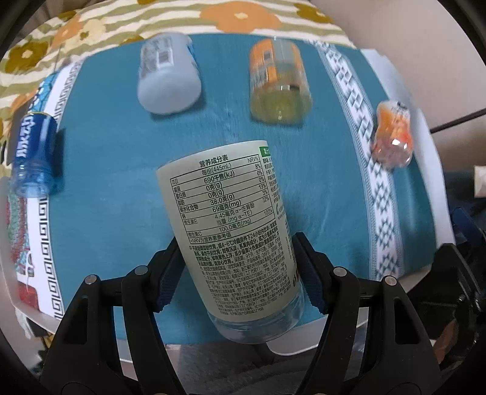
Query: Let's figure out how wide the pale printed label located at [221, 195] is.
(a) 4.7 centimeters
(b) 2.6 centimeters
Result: a
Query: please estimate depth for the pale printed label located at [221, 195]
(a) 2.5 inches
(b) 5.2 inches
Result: a
